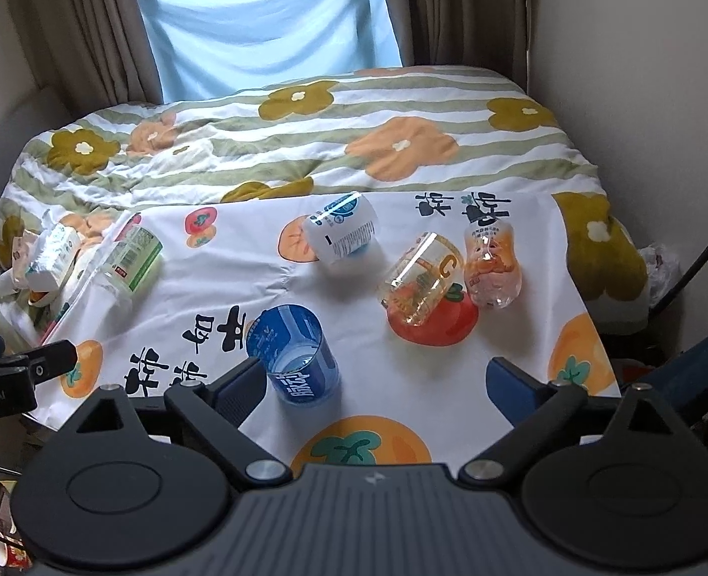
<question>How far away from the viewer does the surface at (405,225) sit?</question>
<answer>47.3 centimetres, roughly.</answer>
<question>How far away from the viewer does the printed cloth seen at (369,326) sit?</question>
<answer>38.9 centimetres, roughly.</answer>
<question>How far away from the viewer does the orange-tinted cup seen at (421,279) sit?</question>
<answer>34.8 centimetres, roughly.</answer>
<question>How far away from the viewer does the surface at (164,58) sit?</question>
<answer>135.3 centimetres, roughly.</answer>
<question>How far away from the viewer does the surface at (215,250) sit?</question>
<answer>49.5 centimetres, roughly.</answer>
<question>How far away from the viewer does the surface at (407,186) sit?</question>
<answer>80.4 centimetres, roughly.</answer>
